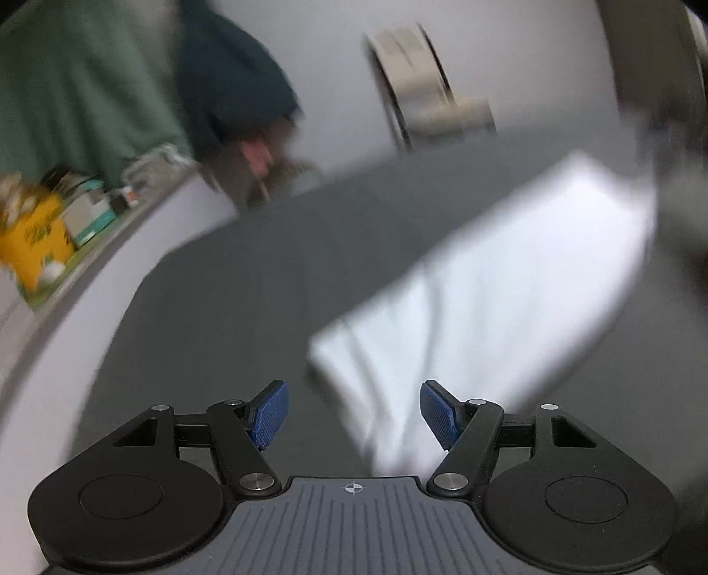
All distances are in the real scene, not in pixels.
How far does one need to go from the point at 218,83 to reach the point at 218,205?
608 millimetres

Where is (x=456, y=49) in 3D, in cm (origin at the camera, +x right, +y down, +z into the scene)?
(66.4, -159.2, 151.9)

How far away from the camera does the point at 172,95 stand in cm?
112.0

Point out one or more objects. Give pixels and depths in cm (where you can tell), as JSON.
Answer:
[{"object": "white folded garment", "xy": [478, 301], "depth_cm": 32.0}, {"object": "dark grey bed cover", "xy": [248, 283], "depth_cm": 51.9}, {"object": "yellow box", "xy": [36, 238]}, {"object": "pale wall", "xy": [336, 67], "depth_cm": 153.9}, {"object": "dark blue hanging garment", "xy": [235, 84], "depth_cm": 118.0}, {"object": "green curtain", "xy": [84, 84]}]

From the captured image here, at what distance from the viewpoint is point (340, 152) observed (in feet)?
6.097

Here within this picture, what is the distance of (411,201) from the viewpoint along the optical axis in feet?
1.820

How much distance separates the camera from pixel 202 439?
0.280 ft

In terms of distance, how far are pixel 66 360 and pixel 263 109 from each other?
4.454 feet

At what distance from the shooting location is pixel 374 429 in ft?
0.829

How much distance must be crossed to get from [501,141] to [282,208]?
0.562 m

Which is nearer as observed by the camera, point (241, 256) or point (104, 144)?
point (241, 256)

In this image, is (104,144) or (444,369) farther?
(104,144)

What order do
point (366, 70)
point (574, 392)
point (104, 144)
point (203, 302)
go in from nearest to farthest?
1. point (574, 392)
2. point (203, 302)
3. point (104, 144)
4. point (366, 70)

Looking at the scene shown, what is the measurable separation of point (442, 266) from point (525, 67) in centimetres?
228.2

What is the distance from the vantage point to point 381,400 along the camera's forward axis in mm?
272

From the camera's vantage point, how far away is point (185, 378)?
38.4cm

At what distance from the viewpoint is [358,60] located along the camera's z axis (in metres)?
1.534

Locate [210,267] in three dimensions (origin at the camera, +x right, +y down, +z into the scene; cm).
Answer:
(-28.3, -7.9, 63.5)
